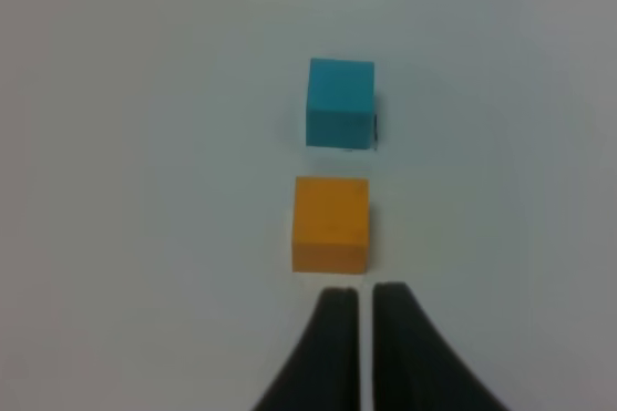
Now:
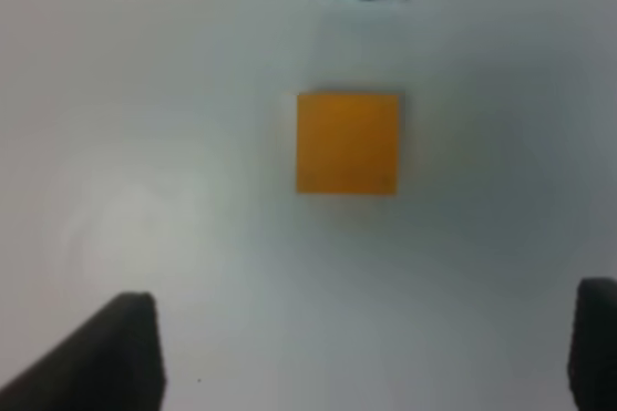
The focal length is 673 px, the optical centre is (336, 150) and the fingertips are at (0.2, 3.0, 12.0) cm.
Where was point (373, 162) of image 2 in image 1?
[350, 215]
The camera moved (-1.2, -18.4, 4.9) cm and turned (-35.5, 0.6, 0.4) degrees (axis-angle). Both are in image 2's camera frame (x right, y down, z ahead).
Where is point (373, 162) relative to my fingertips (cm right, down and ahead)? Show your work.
Match in image 1: (350, 215)
Lens distortion: small
Without the rotation = (350, 215) rotated by (35.5, -0.6, -0.4) degrees = (343, -238)
Shift in y = -238 - 162 = -400 px
Pixels from centre = -238 - 150 = -388 px
Depth = (focal length * move down - pixels from centre * move ahead) / shift = (673 * (-18.4) - (-388) * 4.9) / (-400) = (-12383.2 - (-1901.2)) / (-400) = -10482 / (-400) = 26.2 cm
Right of the camera = (x - centre x) * depth / focal length = (373 - 336) * 26.2 / 673 = 1.4 cm
Down from the camera = (y - centre y) * depth / focal length = (162 - 150) * 26.2 / 673 = 0.5 cm
Offset = (right, down, depth) - fingertips = (1.4, 0.5, 26.2) - (0.2, 3.0, 12.0) = (1.2, -2.5, 14.2) cm
Would the fingertips close on that exact spot? no
